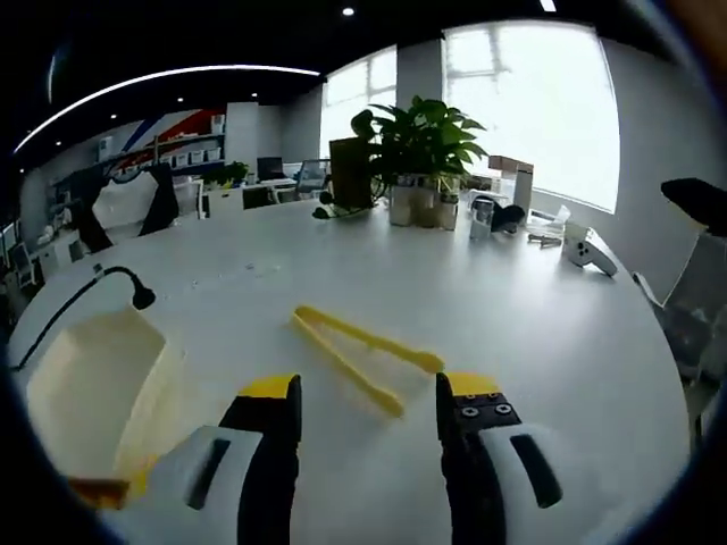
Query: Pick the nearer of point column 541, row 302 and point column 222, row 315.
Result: Point column 222, row 315
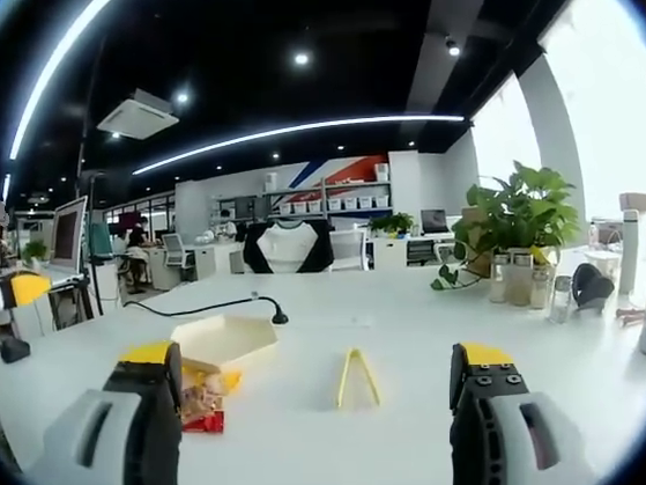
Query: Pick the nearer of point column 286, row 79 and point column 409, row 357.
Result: Point column 409, row 357
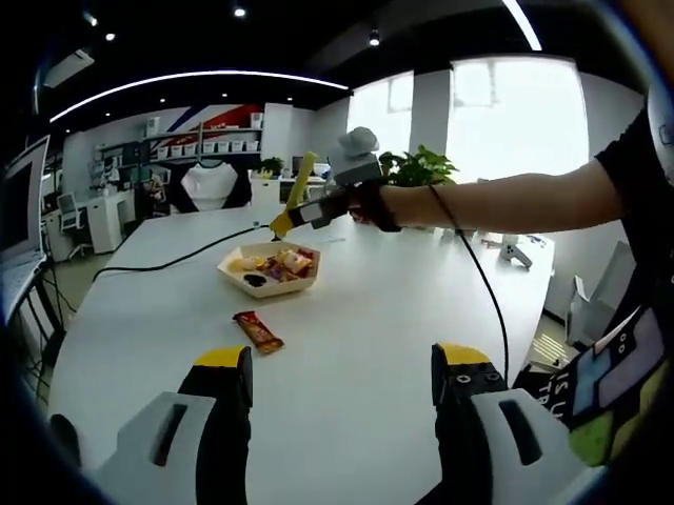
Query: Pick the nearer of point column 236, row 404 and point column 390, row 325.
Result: Point column 236, row 404
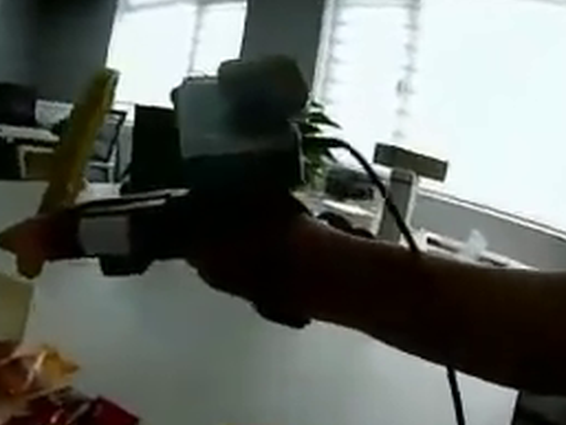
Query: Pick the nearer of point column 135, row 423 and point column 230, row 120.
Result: Point column 230, row 120
